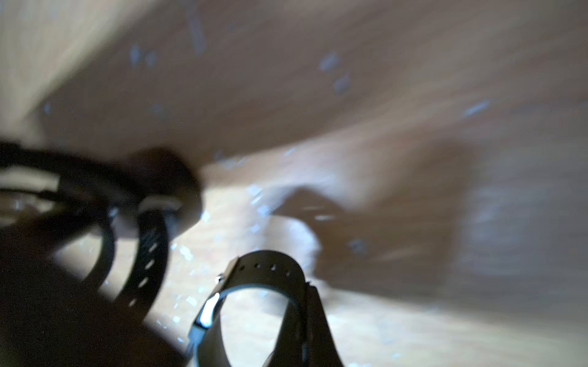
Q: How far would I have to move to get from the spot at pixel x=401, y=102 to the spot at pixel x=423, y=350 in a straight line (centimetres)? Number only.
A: 9.9
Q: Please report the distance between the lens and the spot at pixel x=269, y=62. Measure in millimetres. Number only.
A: 74
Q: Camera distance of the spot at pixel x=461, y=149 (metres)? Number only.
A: 0.061
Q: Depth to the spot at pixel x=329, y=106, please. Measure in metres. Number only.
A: 0.071
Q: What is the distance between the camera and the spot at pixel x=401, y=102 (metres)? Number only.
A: 0.062
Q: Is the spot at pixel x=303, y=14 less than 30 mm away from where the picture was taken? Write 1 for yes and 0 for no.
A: 0
